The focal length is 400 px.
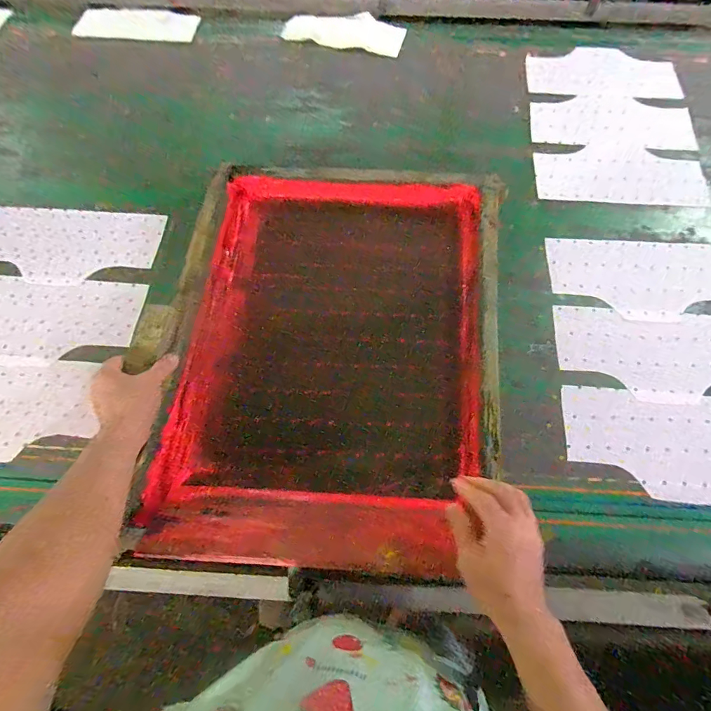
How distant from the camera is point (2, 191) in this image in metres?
0.960

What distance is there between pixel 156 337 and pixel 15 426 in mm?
278

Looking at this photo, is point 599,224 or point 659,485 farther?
point 599,224

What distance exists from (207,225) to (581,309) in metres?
0.670

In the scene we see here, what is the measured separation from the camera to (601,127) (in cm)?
86.4

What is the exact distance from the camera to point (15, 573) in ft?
1.169

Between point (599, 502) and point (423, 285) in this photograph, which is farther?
point (423, 285)

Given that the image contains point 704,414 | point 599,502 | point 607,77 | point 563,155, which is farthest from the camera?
point 607,77

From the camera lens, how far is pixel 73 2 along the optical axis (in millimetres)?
1157

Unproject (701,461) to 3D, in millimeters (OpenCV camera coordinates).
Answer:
(521, 160, 556)

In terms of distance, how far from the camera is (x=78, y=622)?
378 mm

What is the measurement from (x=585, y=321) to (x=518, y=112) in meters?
0.535

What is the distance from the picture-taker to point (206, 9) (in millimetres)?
1185

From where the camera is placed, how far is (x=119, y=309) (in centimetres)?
71.5

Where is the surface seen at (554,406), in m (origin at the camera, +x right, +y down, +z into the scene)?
(0.316, 0.082, 0.605)

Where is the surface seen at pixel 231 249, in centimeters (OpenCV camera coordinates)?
(-22.0, -18.7, 74.9)

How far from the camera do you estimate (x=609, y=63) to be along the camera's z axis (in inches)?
37.68

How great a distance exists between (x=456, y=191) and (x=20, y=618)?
83.0 cm

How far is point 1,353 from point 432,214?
30.18 inches

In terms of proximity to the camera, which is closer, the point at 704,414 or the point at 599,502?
the point at 599,502

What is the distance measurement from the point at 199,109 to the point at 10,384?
697 millimetres

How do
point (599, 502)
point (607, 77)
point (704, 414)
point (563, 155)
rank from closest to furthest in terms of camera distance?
1. point (599, 502)
2. point (704, 414)
3. point (563, 155)
4. point (607, 77)

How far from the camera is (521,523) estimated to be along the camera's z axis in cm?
40.7
